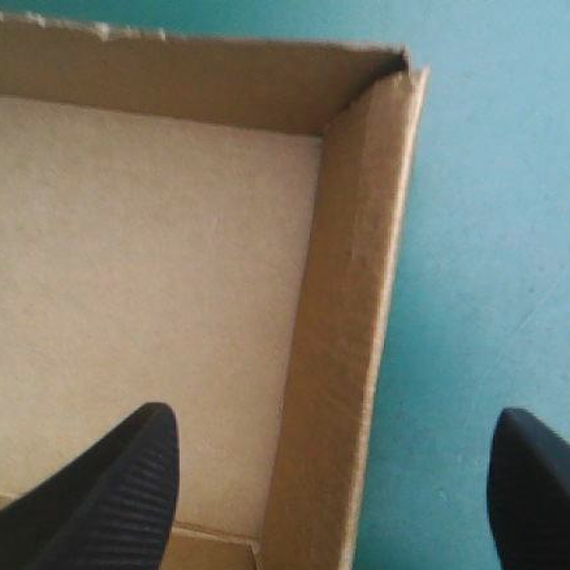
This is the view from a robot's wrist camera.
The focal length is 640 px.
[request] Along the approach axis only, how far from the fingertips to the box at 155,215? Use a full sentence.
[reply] Along the tool axis, the box at 155,215 sits beyond the tool tip by 16.2 cm.
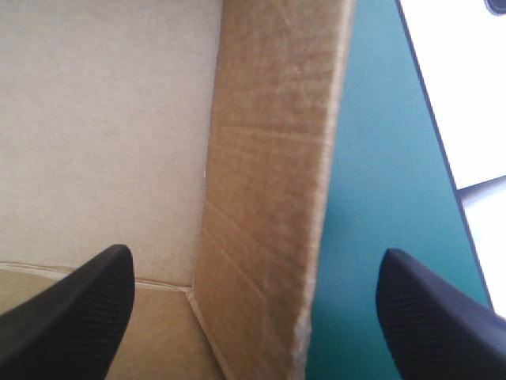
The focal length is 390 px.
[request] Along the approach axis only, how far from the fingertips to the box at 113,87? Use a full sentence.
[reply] Along the tool axis, the box at 113,87 sits beyond the tool tip by 9.6 cm.
